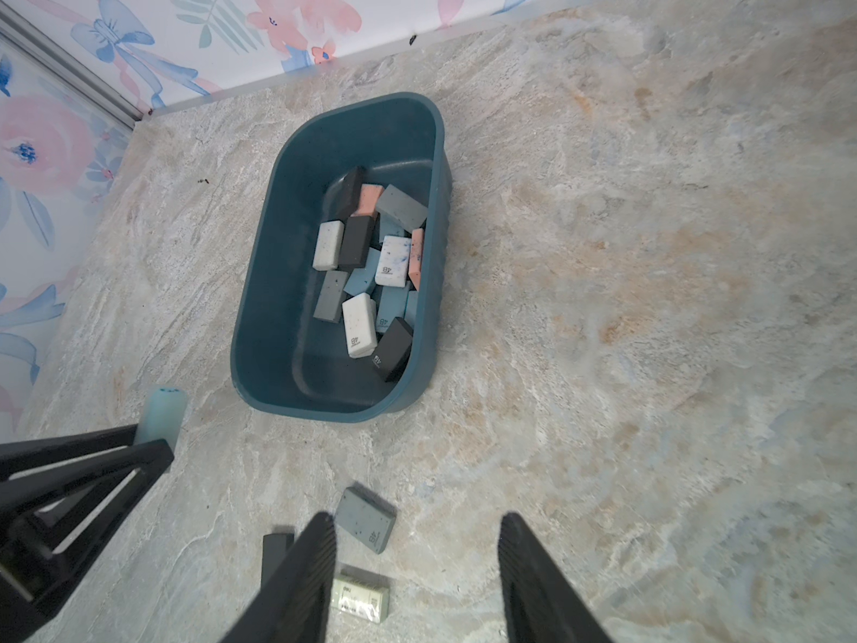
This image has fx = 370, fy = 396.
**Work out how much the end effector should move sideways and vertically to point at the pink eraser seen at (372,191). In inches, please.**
1.9 in left, 1.5 in up.

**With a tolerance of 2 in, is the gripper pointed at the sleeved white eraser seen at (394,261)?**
Yes.

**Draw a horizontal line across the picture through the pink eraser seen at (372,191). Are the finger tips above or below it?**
Below.

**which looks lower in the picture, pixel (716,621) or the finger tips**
Pixel (716,621).

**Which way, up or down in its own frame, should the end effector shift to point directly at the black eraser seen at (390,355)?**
Down.

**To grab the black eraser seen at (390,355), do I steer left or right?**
Left.

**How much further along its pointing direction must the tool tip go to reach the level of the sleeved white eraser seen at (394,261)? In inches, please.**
Roughly 9.2 in.

